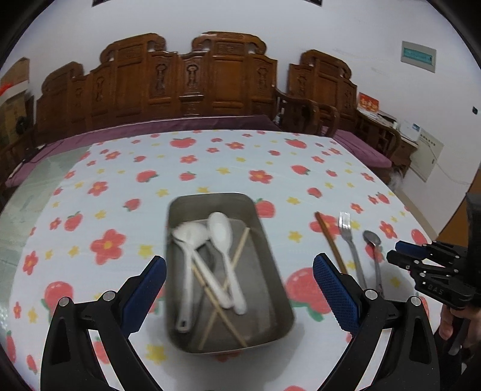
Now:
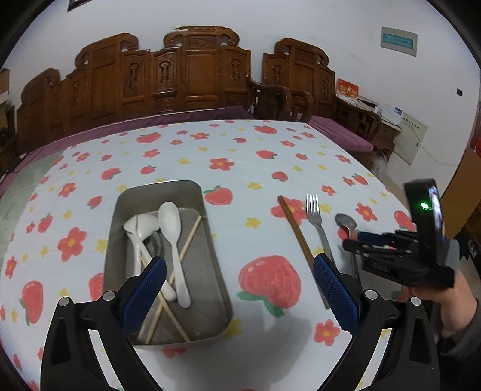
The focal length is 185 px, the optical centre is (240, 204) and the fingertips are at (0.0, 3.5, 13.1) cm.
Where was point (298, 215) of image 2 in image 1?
[332, 231]
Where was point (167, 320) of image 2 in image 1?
[221, 326]
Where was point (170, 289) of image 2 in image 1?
[225, 296]
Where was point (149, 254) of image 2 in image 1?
[204, 263]
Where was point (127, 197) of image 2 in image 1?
[177, 205]
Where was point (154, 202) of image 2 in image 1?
[200, 211]
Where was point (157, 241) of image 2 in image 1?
[210, 250]
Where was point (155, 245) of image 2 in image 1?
[209, 255]
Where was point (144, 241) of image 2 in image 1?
[197, 250]
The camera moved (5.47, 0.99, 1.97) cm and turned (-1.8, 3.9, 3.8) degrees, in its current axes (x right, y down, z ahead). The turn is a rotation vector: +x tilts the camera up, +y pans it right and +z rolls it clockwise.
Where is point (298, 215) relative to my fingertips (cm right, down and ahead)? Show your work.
Match in image 1: (332, 231)
Lens distortion: too large to triangulate
Depth ≈ 30.4 cm
Right of the camera ≈ 9.9 cm
Down from the camera ≈ 1.9 cm
Offset = (right, down, depth) − fingertips = (9.9, 1.9, 30.4) − (0.0, 3.5, 13.1) = (9.9, -1.6, 17.3) cm
Between the fingers? no
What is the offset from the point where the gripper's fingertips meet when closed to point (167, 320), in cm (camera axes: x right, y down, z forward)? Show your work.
Match in image 1: (221, 326)
Lens distortion: too large to triangulate
Depth ≈ 16.2 cm
Right of the camera ≈ -7.9 cm
Down from the camera ≈ 12.7 cm
Offset = (right, down, depth) − fingertips = (-7.9, 12.7, 16.2) − (0.0, 3.5, 13.1) = (-7.9, 9.2, 3.1) cm
Between the fingers? no
